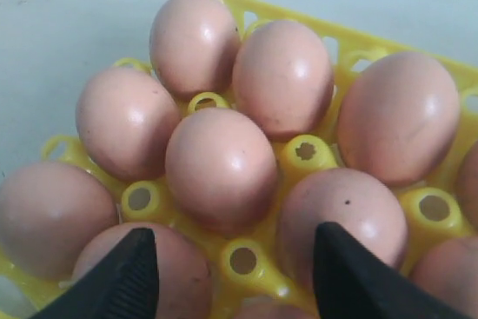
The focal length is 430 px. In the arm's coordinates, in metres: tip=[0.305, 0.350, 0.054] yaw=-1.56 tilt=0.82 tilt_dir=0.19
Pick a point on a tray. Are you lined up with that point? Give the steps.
Tray: pixel (304, 152)
Spot straight below the gripper: (246, 271)
Error right in the picture ~ 0.022 m
Error up in the picture ~ 0.045 m
Picture right, in the arm's axes = (cos(yaw), sin(yaw)) = (cos(-1.56), sin(-1.56)) = (0.011, -1.000)
Picture up, in the arm's axes = (-sin(yaw), cos(yaw)) = (1.000, 0.011)
Move = error right * picture right + error up * picture up = 0.022 * (0.011, -1.000) + 0.045 * (1.000, 0.011) = (0.045, -0.022) m
New position = tip + move = (0.305, 0.350) + (0.045, -0.022) = (0.350, 0.328) m
Distance to move = sqrt(0.045**2 + (-0.022)**2) = 0.050 m
Lined up (within 0.02 m)? 0.050 >= 0.02, so no
